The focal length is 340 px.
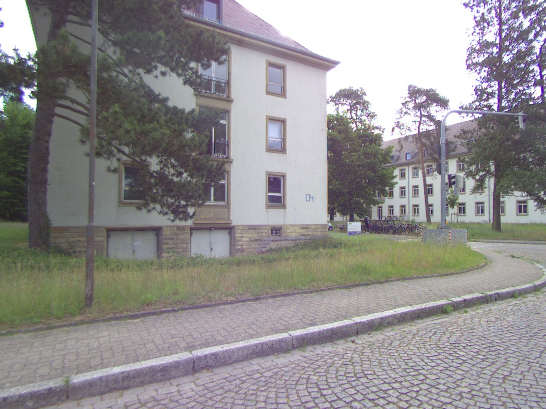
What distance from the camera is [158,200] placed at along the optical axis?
34.9ft

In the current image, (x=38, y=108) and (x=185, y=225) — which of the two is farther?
(x=185, y=225)

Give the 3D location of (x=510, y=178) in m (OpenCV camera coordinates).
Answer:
(16.60, -1.73, 23.26)

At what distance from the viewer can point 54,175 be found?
15.7 metres

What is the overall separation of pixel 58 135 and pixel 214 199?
814 centimetres

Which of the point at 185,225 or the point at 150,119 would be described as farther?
the point at 185,225

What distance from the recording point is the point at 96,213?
1646cm

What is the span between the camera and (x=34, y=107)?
1198cm

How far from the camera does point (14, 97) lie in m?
7.15

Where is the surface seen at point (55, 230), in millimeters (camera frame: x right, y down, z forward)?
(-9993, 1145, 15573)

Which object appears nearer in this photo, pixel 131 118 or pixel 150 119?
pixel 131 118

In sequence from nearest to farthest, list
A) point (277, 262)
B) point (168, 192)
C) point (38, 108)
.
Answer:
point (277, 262)
point (168, 192)
point (38, 108)

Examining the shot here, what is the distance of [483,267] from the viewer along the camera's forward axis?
32.1ft

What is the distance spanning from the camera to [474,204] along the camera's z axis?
60194 millimetres

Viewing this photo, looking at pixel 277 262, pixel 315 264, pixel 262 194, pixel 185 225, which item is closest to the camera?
pixel 315 264

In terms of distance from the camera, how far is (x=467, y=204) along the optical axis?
5473 centimetres

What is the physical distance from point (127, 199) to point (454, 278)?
49.2 ft

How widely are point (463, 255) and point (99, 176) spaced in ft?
52.9

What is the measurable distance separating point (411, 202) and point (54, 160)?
60656mm

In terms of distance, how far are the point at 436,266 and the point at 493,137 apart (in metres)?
22.2

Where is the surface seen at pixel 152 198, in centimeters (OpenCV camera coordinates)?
(-363, -18, 1019)

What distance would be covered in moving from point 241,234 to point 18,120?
1486 inches

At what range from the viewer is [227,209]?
64.9 feet
